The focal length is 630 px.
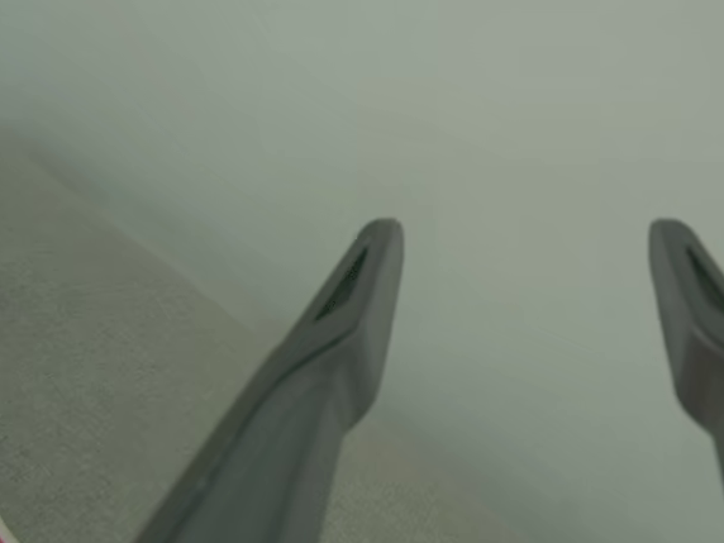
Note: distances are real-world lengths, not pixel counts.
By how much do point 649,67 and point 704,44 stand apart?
0.044 meters

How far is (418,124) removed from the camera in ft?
1.811

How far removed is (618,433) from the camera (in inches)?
21.05

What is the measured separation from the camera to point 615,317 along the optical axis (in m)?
0.504

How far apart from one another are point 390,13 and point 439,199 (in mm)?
172

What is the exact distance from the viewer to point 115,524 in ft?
1.072

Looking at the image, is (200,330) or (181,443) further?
(200,330)

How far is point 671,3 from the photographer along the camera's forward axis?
0.410 metres

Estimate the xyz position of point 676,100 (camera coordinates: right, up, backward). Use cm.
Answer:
(23.9, 13.1, -42.8)

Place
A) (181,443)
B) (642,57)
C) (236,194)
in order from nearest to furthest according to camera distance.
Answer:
1. (181,443)
2. (642,57)
3. (236,194)

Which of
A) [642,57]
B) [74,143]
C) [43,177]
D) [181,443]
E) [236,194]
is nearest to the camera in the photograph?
[181,443]

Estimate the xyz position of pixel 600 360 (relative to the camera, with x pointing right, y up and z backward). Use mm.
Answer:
(207, -80, -524)

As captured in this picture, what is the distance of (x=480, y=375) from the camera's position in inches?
23.26

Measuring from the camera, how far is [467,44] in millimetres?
506

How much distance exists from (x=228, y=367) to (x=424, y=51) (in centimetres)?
30.1

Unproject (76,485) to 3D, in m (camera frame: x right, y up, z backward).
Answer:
(-0.131, -0.099, -0.337)

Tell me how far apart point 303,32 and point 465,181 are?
0.693 feet

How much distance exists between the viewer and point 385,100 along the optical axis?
56.3 cm

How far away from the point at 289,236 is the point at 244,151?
0.320 ft

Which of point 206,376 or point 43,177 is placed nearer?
point 206,376

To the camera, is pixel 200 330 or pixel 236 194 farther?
pixel 236 194

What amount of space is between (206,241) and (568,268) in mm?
401

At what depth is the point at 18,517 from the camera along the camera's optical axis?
31.6 cm
